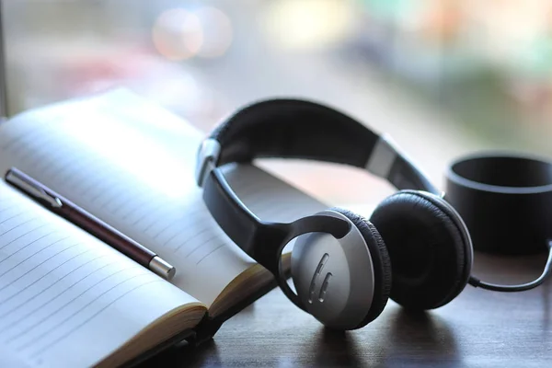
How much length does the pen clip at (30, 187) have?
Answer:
0.042 m.
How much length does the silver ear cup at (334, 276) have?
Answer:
0.069 m.
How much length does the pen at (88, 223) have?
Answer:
0.126 m.
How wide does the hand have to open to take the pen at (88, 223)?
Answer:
0.011 m.
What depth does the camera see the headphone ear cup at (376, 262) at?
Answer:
0.595 m.
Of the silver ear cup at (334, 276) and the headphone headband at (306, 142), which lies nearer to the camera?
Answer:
The silver ear cup.
